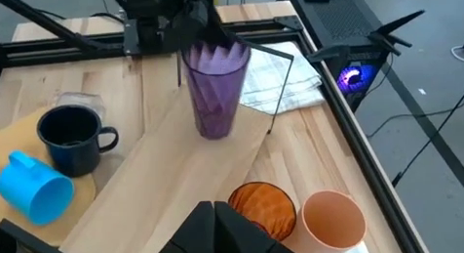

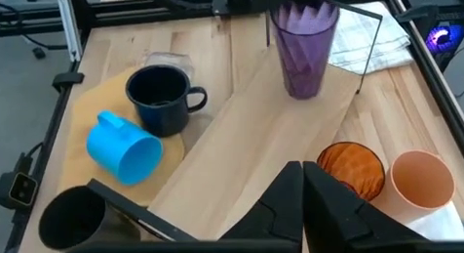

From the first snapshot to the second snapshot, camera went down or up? down
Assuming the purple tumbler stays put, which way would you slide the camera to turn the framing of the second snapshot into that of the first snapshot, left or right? right
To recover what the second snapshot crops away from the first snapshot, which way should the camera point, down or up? up
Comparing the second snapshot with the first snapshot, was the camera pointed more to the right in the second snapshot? no
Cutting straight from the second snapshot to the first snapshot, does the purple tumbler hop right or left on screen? left
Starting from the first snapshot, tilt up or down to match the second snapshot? down
